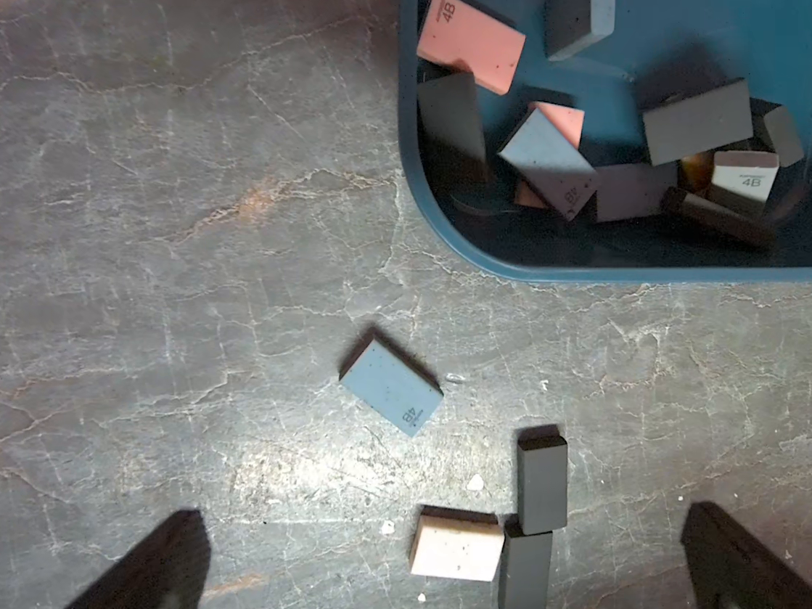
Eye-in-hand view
how far forward along the gripper's axis is the piled erasers @ (633,194) relative to the finger tips
Answer in inches. Return JSON.
=> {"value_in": 6.3}
To line the hand up with the piled erasers @ (633,194), how far left or right, and how far up or down? Answer in inches. Return JSON. Positive means left and up.
=> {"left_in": -3.6, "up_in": 0.2}
